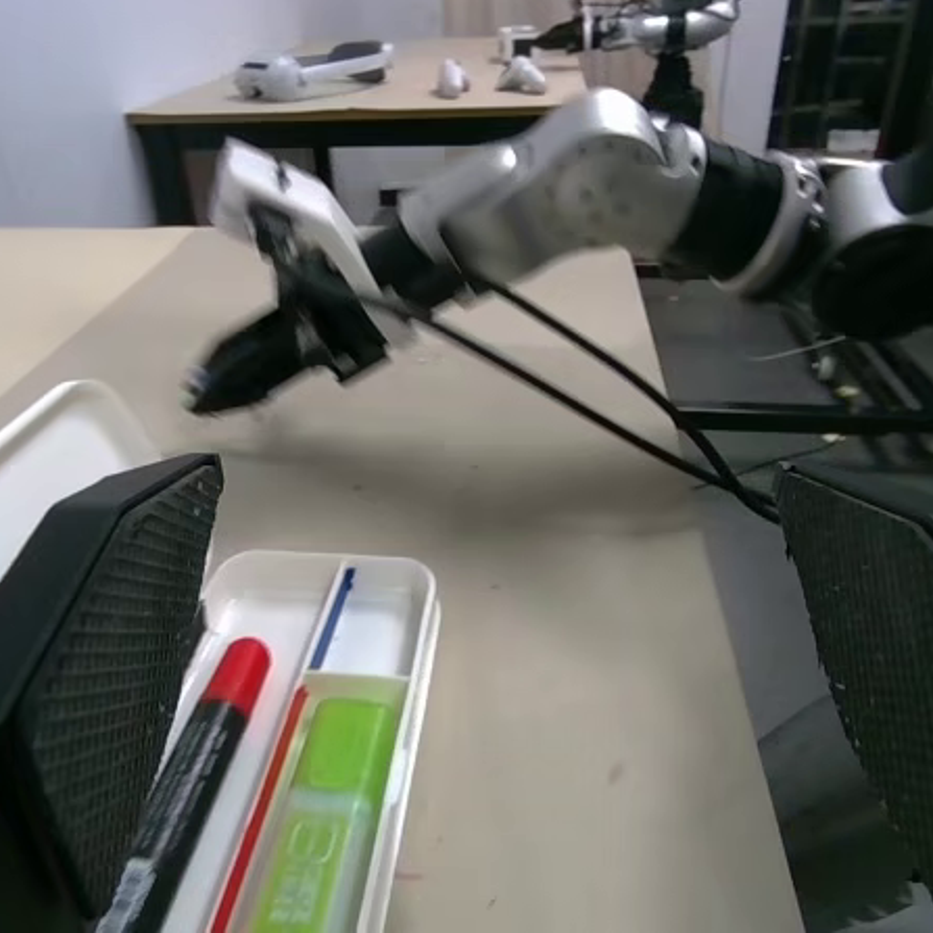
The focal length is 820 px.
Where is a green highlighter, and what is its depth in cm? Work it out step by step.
Position in the image: (326, 829)
Opposite edges: (284, 808), (373, 834)
Apparent size = sqrt((373 - 284)^2 + (834 - 808)^2) = 93 px
Physical size ≈ 2.6 cm
Depth = focal length * physical size / apparent size = 820 * 2.6 / 93 = 22.9 cm
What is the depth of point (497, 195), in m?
0.354
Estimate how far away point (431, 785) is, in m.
0.254
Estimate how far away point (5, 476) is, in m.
0.264
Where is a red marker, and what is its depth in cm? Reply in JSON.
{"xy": [182, 796], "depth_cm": 23.3}
